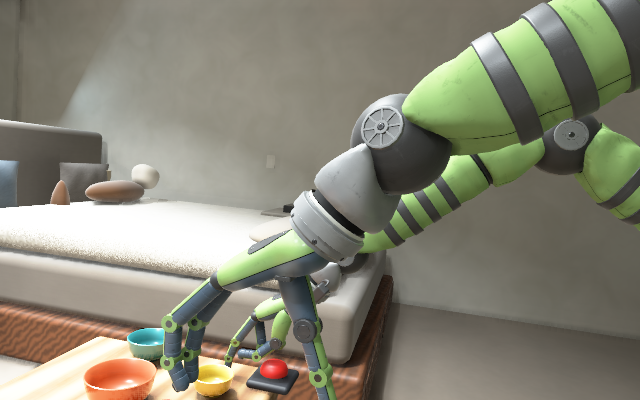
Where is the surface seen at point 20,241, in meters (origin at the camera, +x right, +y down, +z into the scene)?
(-1.630, 0.226, 2.400)

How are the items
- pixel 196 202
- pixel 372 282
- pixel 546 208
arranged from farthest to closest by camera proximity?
pixel 196 202 > pixel 546 208 > pixel 372 282

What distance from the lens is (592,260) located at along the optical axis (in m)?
3.580

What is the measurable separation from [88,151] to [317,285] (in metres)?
4.242

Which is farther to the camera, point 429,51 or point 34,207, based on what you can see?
point 429,51

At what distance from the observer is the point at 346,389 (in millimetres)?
1921

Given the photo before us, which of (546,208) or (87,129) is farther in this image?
(87,129)

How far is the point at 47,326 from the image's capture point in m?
2.261

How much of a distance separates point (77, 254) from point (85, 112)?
279.3 centimetres

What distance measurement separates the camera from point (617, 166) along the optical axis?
0.600 meters

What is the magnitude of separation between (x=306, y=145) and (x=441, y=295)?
1.803 meters

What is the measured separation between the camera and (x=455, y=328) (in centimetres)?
342.2

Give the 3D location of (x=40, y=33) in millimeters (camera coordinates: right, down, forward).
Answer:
(-2948, -1756, 4649)

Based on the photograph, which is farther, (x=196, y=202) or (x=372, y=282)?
(x=196, y=202)

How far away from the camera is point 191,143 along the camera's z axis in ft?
14.193

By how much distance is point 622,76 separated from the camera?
26.5 centimetres

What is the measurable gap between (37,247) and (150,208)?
1051 millimetres

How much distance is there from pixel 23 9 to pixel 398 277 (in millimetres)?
4769

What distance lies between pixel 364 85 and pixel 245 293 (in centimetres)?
245.8

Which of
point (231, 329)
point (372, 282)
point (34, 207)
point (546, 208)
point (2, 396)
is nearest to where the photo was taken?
point (2, 396)

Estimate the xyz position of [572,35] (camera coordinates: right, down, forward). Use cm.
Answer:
(15.0, -9.7, 26.1)

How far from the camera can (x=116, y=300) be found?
7.277 feet

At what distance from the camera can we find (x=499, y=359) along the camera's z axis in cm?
289.9
